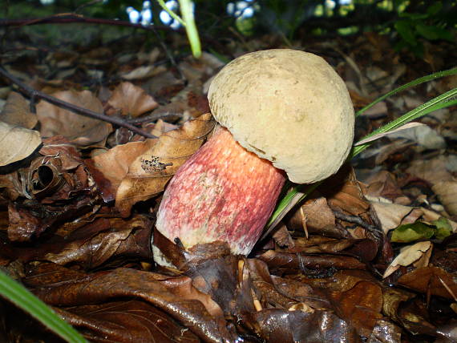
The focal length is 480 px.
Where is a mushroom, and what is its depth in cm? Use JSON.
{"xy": [259, 147], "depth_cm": 24.0}
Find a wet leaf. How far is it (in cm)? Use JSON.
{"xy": [136, 289], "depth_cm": 23.1}
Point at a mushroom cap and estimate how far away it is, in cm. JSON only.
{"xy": [286, 111], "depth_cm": 23.2}
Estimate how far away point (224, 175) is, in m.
0.263
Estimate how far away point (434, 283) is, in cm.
27.2
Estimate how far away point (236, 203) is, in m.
0.264
